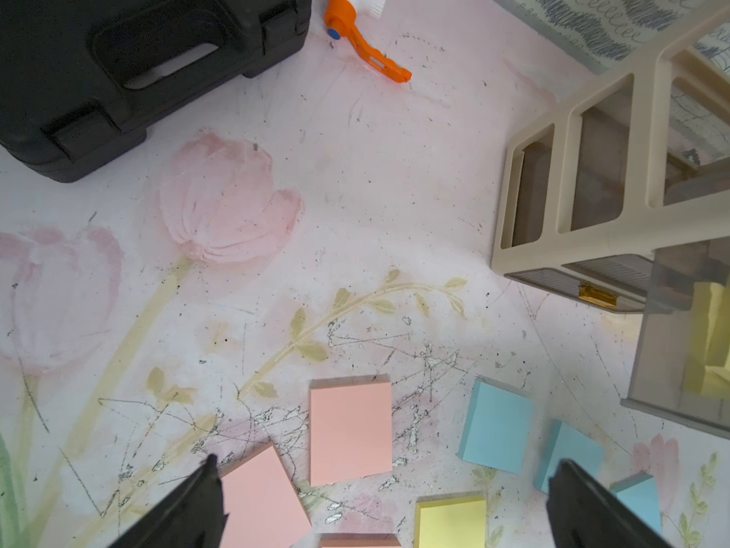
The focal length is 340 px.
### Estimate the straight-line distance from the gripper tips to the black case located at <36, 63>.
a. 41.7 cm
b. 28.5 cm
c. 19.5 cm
b

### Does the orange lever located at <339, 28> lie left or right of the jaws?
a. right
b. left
b

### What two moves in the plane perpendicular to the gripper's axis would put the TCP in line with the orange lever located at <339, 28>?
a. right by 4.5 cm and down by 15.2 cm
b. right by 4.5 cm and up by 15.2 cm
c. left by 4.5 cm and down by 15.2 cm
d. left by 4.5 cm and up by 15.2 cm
d

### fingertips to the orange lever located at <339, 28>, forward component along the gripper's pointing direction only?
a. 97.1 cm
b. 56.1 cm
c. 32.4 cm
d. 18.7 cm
c

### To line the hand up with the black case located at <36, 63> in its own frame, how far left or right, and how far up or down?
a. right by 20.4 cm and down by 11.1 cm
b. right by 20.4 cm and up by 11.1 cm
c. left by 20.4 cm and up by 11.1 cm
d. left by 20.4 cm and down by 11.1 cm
c

